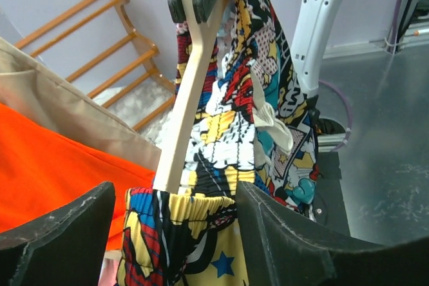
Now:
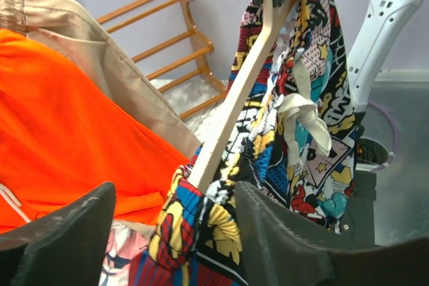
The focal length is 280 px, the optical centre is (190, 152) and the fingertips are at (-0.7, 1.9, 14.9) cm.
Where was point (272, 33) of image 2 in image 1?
[205, 49]
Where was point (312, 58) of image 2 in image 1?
[261, 61]
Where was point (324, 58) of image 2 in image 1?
[272, 56]
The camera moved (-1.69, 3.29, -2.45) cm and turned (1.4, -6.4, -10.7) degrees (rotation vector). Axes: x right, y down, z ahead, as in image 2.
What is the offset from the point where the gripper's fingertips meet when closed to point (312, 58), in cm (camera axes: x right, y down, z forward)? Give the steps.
Match in image 1: (261, 61)
Lens distortion: small
With the camera's turn undone = (261, 61) rotated by (-1.4, 6.4, 10.7) degrees = (310, 83)
Shift in y = 83 - 58 = 25 px
Pixels from centre = 83 - 152 = -69 px
Depth = (focal length × move down - pixels from centre × move ahead) / shift = (280 × 3.29 - (-69) × (-2.45)) / 25 = (921.2 - 169.05) / 25 = 752.15 / 25 = 30.1 cm
Right of the camera ≈ 13.3 cm
Down from the camera ≈ -10.3 cm
Offset = (right, down, depth) - fingertips = (13.3, -10.3, 30.1) - (-0.7, 1.9, 14.9) = (14.0, -12.2, 15.2) cm
If I closed now, would that point be between the fingertips? no
